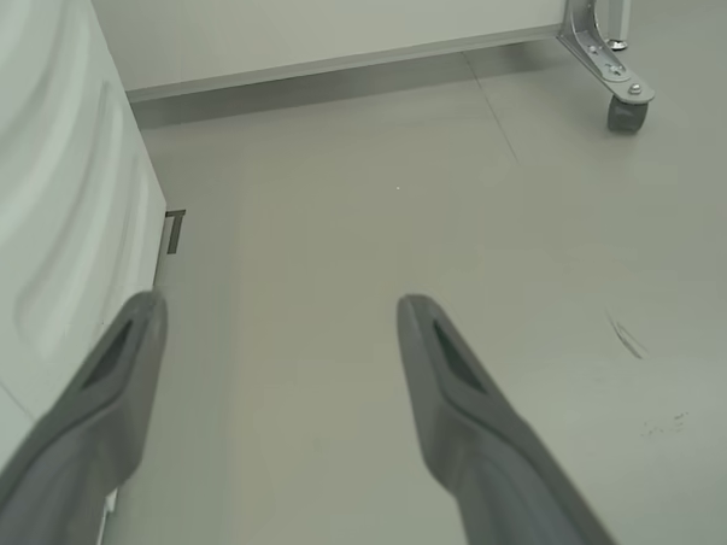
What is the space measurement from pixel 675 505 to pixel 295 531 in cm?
26.7

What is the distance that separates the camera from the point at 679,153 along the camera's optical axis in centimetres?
72.9

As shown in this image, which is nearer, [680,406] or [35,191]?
[35,191]

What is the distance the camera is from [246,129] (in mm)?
843

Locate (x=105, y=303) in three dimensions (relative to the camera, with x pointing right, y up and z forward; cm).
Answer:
(-21.5, -2.6, 46.9)

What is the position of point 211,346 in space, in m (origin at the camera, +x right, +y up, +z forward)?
(-0.150, -0.073, 0.572)

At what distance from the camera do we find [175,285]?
0.631 meters

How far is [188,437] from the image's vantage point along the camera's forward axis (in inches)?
19.83

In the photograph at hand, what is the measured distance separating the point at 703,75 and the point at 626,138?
0.580 ft

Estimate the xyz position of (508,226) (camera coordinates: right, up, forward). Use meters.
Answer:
(0.148, 0.050, 0.667)

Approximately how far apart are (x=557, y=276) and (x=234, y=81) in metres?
0.479

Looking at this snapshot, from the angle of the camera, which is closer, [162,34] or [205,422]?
[205,422]

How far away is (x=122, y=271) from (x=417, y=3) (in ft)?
1.648

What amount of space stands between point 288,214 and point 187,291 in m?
0.157

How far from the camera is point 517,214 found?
0.679m

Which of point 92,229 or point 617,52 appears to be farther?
point 617,52

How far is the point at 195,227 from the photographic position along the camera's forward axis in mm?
699

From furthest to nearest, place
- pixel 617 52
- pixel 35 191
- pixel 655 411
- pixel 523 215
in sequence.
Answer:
1. pixel 617 52
2. pixel 523 215
3. pixel 655 411
4. pixel 35 191

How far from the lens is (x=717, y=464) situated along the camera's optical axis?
477mm

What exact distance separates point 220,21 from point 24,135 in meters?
0.429

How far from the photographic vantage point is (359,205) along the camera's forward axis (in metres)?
0.706

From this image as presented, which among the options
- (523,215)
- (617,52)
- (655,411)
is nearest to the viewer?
(655,411)

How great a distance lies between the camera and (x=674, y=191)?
68.6cm
